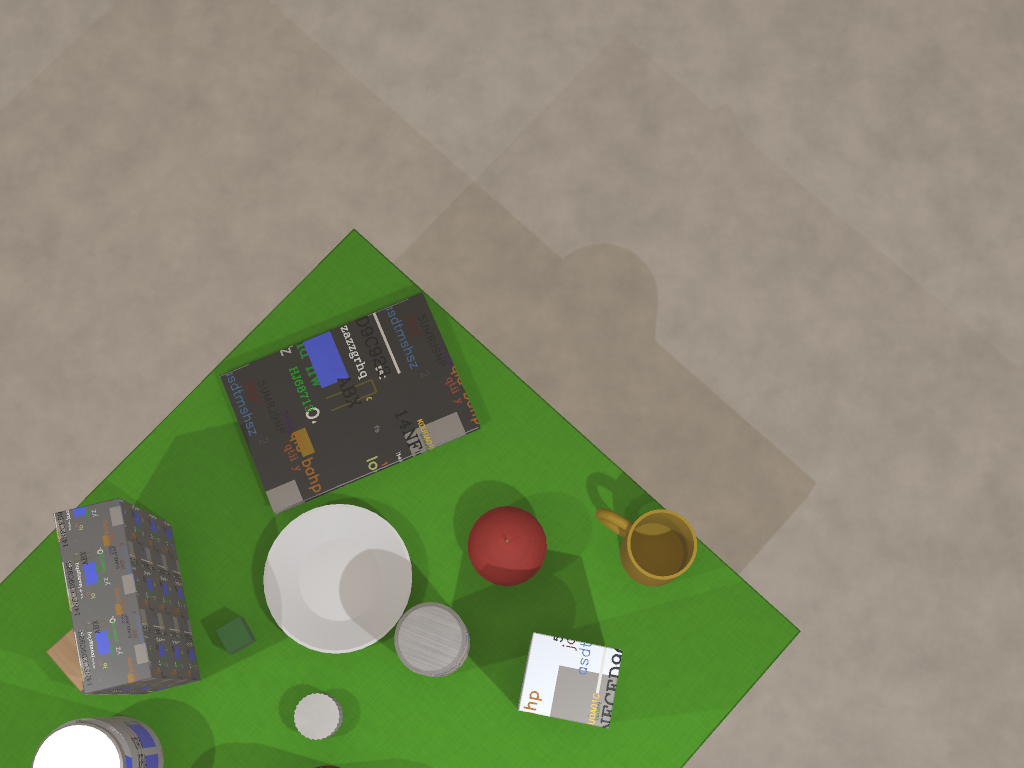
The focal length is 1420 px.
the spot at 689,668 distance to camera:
1.40 metres
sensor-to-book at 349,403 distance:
1.45 metres
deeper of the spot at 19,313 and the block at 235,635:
The spot at 19,313
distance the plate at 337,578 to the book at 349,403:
0.18 metres
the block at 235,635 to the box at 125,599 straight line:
0.18 metres
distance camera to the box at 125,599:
1.22 metres
